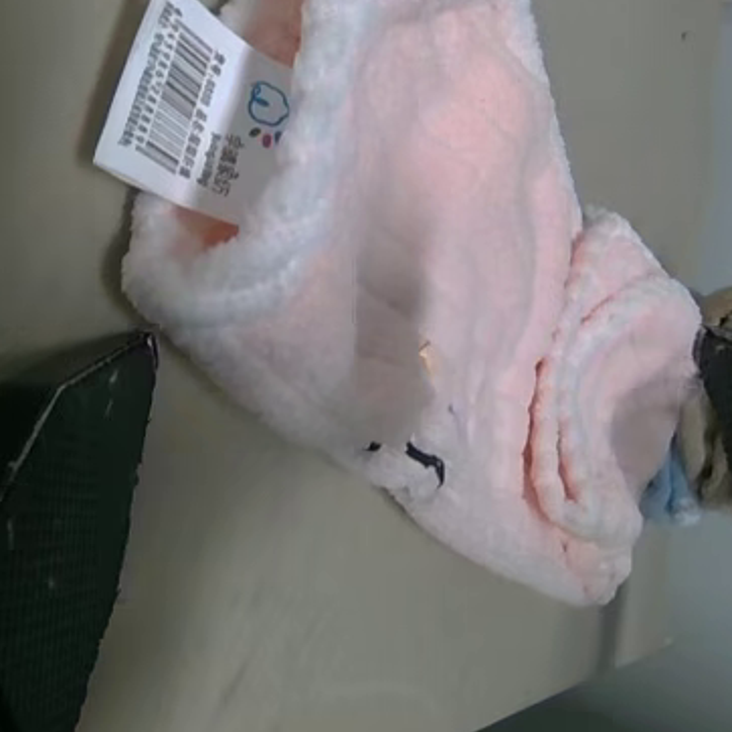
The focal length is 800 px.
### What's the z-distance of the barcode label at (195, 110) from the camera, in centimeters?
9.5 centimeters.

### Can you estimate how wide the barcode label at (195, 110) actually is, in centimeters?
2.1 centimeters.

